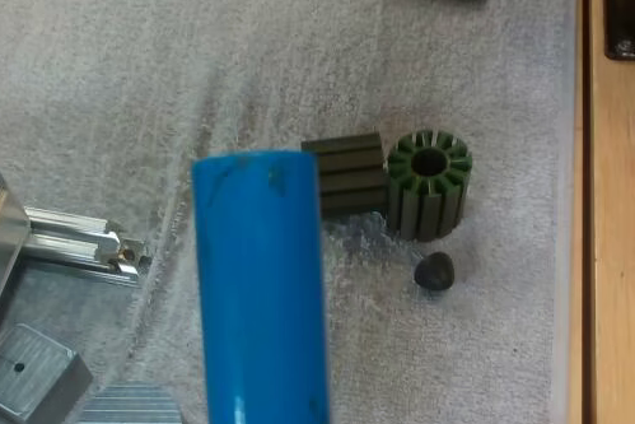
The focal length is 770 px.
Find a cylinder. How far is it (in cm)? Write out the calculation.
Position in the image: (255, 197)
Opposite edges: (207, 384), (325, 376)
Size in the image = √((325 − 207)² + (384 − 376)²) = 118 px
Actual size ≈ 1.4 cm
Distance from the camera = focal length × actual size / size in the image = 770 × 1.4 / 118 = 9.1 cm
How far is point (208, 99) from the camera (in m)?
0.460
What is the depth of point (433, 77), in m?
0.446
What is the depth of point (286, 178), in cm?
8.9
